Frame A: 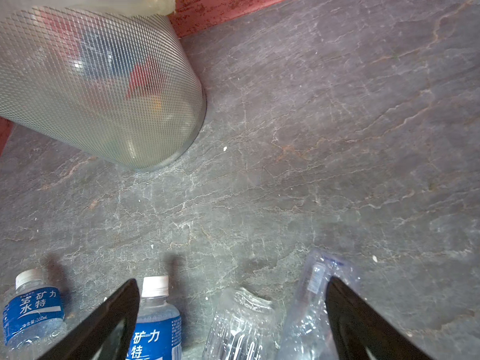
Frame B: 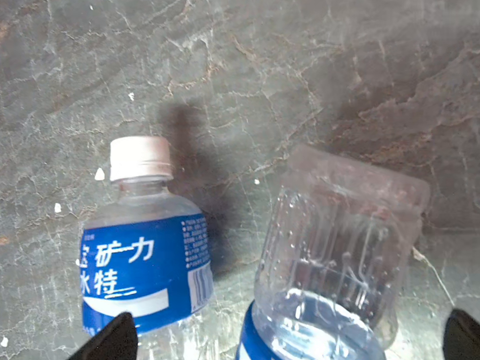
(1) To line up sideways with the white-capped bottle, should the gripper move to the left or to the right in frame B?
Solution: Left
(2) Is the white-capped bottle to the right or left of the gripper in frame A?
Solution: Left
